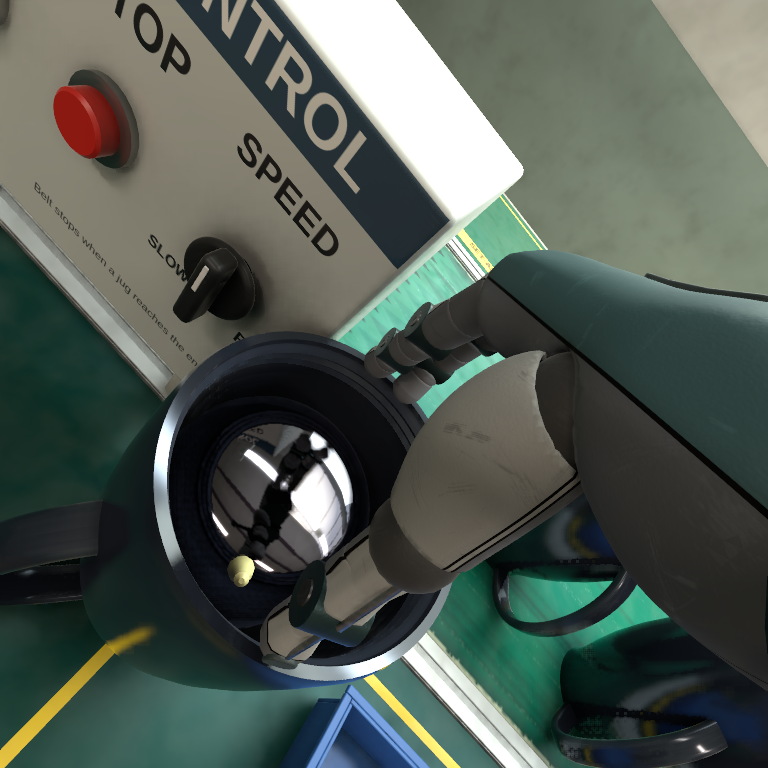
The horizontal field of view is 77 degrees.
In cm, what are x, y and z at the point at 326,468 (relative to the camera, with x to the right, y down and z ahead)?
(-2.4, 3.6, 20.3)

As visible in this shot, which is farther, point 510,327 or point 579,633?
point 579,633

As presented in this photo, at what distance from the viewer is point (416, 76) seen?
197mm

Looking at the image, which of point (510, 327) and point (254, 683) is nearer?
point (510, 327)

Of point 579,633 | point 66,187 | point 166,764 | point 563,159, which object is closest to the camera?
point 66,187

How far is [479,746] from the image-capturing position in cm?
42.7

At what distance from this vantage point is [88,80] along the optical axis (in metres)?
0.20

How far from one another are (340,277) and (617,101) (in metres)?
2.57

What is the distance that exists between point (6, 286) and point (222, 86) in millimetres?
277

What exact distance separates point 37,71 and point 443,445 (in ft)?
0.85

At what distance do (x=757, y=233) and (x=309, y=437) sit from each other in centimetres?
271.6

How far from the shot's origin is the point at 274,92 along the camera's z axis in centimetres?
17.0

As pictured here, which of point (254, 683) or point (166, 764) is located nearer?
point (254, 683)

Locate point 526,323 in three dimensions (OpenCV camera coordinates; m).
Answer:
(0.030, -0.013, 0.101)

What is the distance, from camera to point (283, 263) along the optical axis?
0.678 feet

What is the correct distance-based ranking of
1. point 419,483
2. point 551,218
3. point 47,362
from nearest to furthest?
point 419,483, point 47,362, point 551,218

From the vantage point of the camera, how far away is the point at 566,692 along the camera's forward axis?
511mm

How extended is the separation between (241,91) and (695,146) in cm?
260.0

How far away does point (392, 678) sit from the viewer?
1.324 ft

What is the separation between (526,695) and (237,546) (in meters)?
0.45

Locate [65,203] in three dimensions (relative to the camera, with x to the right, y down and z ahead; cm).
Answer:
(-16.9, -9.6, 25.6)

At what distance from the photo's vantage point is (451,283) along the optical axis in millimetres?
746

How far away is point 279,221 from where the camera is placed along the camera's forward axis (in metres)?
0.20
